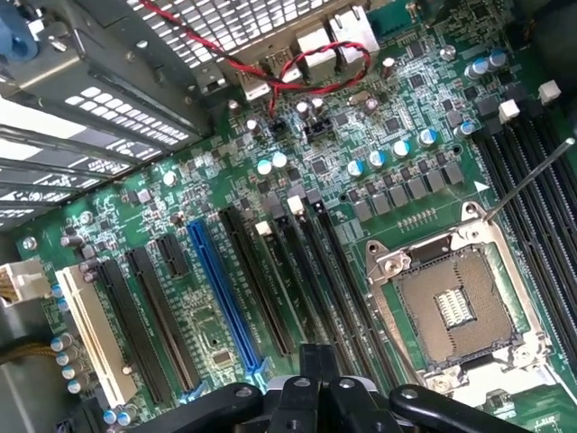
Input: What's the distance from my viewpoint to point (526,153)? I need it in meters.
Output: 0.187 meters
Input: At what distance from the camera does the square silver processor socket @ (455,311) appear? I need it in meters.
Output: 0.196 meters
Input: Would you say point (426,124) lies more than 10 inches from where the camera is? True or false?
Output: false
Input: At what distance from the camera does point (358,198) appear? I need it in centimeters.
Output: 19.9 centimeters
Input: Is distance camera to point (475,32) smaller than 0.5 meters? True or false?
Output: true
